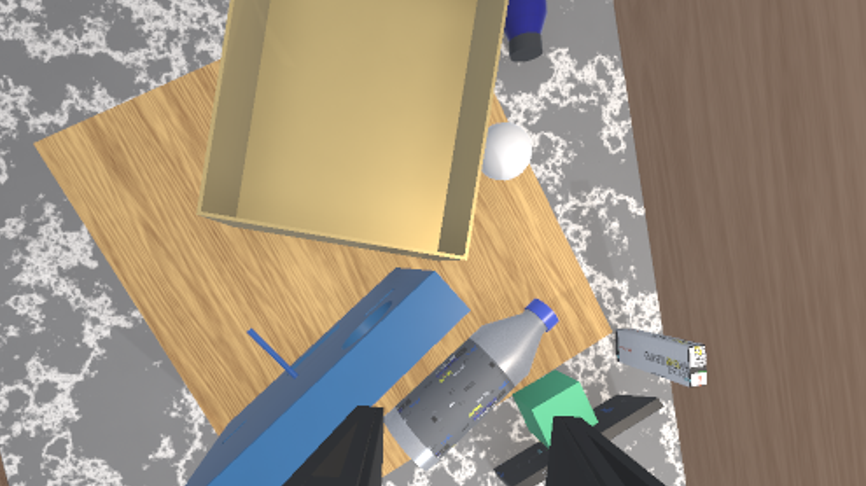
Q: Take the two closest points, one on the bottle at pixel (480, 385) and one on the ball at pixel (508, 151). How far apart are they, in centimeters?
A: 11.3
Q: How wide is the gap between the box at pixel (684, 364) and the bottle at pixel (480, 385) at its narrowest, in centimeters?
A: 8.2
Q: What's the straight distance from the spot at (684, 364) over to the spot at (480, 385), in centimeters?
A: 17.0
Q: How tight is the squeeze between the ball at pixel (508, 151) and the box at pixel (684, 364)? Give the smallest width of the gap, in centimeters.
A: 19.0
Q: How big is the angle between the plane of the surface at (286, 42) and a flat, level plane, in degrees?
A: 0
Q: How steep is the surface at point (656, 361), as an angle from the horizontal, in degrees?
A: 90
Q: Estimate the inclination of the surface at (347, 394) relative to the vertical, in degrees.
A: 90
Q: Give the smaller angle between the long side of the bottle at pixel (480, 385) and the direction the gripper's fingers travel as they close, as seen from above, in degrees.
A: 44
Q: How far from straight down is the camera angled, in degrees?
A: 12
